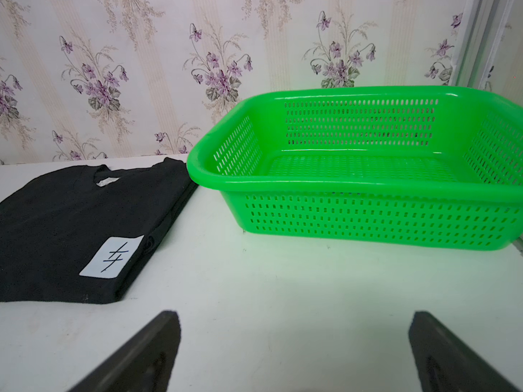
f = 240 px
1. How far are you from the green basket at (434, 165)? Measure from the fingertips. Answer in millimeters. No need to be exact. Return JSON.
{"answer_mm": 375}
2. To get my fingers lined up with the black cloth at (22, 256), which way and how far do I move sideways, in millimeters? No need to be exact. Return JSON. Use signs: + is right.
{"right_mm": -301}
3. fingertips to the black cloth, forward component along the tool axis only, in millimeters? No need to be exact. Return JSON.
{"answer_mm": 144}
